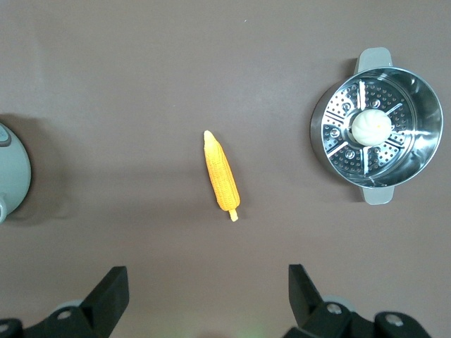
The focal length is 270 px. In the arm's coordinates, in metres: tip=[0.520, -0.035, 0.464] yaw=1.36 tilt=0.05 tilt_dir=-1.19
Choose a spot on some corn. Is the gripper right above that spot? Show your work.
Corn: at (221, 177)
Spot straight below the gripper: (227, 170)
Error right in the image ≈ -0.013 m
Error up in the image ≈ -0.015 m
Image right, in the arm's axes = (cos(yaw), sin(yaw)) = (cos(1.36), sin(1.36)) = (0.209, 0.978)
Image up, in the arm's axes = (-sin(yaw), cos(yaw)) = (-0.978, 0.209)
Move = error right × image right + error up × image up = -0.013 × (0.209, 0.978) + (-0.015) × (-0.978, 0.209) = (0.012, -0.016) m
Goal = tip + move = (0.520, -0.035) + (0.012, -0.016) = (0.532, -0.051) m
Distance to move = √(0.012² + (-0.016)²) = 0.02000 m
Lined up (within 0.02 m)? 0.02000 ≥ 0.02, so no
